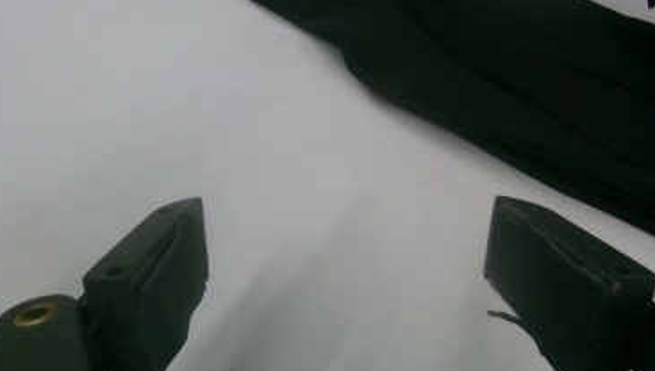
What depth would a depth sensor at the camera report for pixel (616, 318)?
a: 0.24 meters
b: 0.07 meters
c: 0.12 meters
Answer:
b
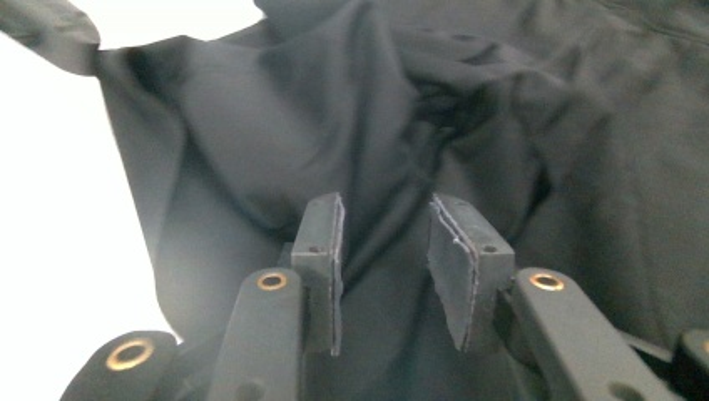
What depth would a depth sensor at the camera report for pixel (19, 137)?
a: 0.09 meters
b: 0.18 meters
Answer:
b
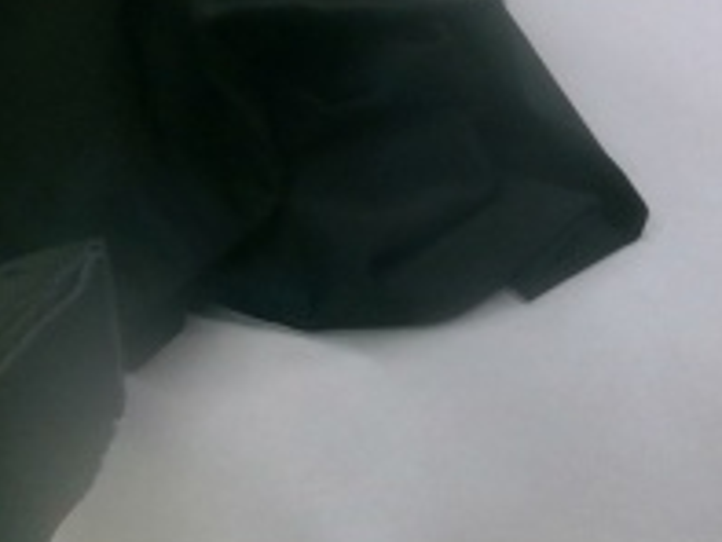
What depth would a depth sensor at the camera report for pixel (133, 108)?
a: 0.19 meters
b: 0.38 meters
Answer:
a
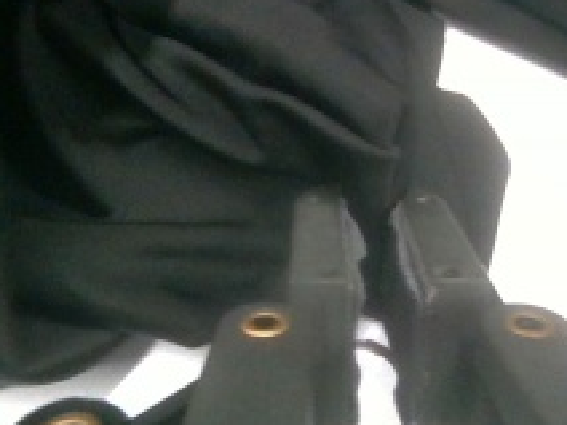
What depth would a depth sensor at the camera report for pixel (501, 46)?
a: 0.09 meters
b: 0.06 meters
c: 0.22 meters
d: 0.14 meters
Answer:
d
